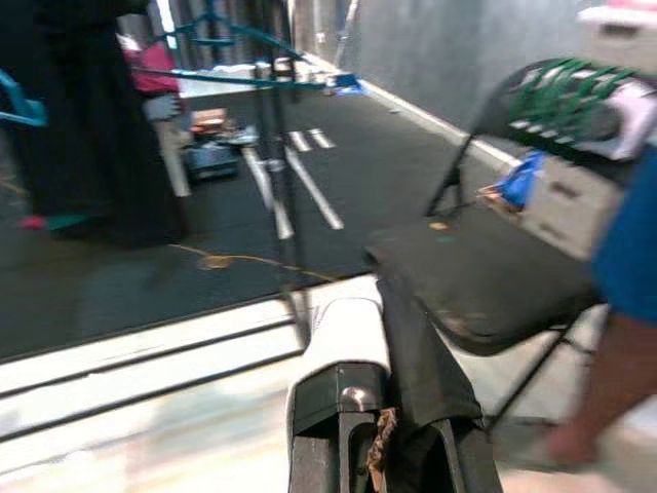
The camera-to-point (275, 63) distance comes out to 0.843 metres.
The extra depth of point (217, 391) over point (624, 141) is 0.400 metres.
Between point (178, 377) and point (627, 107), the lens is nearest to point (627, 107).
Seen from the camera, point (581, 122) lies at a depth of 0.667 metres.
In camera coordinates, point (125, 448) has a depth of 0.912 metres.
